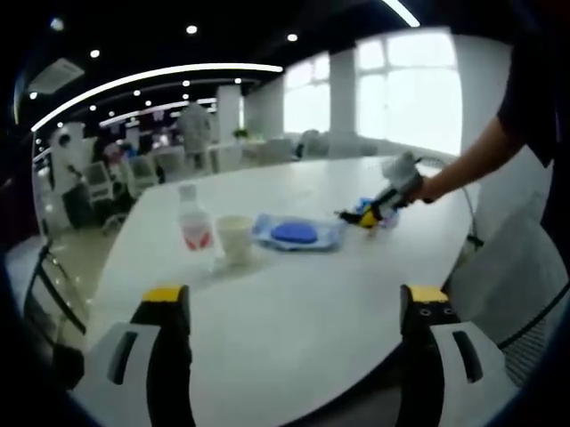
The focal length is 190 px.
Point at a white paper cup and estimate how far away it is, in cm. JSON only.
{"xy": [234, 227], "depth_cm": 33.5}
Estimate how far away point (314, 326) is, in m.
0.230
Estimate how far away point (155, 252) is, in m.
0.370
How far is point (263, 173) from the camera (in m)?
1.045
